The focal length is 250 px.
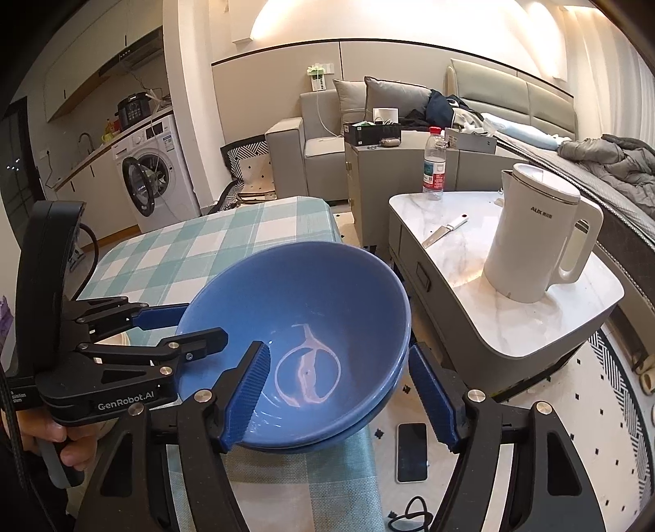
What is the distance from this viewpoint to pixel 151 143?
1133 mm

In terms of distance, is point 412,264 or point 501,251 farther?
point 412,264

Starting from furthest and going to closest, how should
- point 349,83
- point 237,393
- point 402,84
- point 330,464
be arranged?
point 349,83, point 402,84, point 330,464, point 237,393

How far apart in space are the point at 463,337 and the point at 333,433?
14.98 inches

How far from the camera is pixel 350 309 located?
20.2cm

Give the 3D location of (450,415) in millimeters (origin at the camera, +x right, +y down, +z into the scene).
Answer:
(37, 45, 71)

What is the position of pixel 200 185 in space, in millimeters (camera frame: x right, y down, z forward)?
(-984, -685, 1484)

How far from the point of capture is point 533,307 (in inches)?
14.52

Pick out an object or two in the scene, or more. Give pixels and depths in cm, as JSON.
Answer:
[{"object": "low marble side table", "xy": [532, 319], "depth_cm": 34.9}]

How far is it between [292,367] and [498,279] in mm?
403

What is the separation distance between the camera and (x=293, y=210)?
0.509m

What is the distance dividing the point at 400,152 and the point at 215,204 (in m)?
1.427

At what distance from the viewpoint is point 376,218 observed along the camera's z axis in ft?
2.866

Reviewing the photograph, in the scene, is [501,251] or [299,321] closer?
[299,321]

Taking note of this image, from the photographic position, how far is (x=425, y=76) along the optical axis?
1.465 metres

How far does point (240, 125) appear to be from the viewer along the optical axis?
166.2 centimetres

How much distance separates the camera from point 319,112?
155.9 centimetres

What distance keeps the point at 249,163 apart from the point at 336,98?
915 mm
